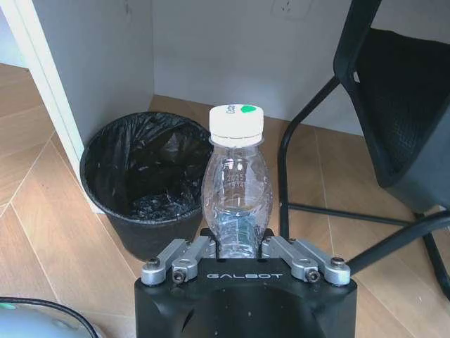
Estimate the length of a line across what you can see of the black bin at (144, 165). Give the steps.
Physical size ≈ 31.7 cm
Edge pixels: (131, 253), (152, 112)
Apparent size = √((152 − 131)² + (253 − 112)²) = 143 px
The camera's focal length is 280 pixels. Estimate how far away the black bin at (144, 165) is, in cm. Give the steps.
Distance = focal length × physical size ÷ apparent size = 280 × 31.7 ÷ 143 = 62.1 cm
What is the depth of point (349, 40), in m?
0.468
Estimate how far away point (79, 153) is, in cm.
53.2
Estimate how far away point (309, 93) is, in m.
0.914
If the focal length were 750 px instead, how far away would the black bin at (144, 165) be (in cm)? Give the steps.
Distance = focal length × physical size ÷ apparent size = 750 × 31.7 ÷ 143 = 166.3 cm
